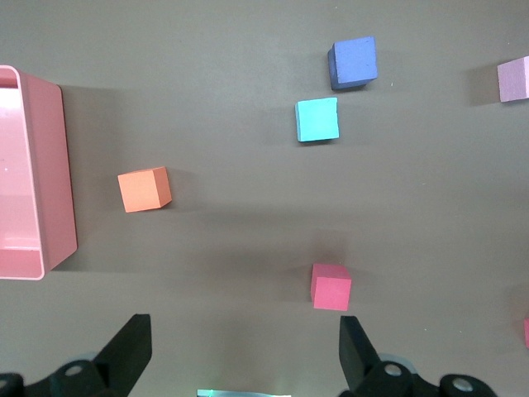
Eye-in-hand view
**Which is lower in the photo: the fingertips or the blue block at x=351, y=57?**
the fingertips

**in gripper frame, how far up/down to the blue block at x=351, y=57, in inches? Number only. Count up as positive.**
9.7

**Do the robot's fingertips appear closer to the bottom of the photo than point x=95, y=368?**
no

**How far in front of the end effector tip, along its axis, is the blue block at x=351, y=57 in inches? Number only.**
12.7

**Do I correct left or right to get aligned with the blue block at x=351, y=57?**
right

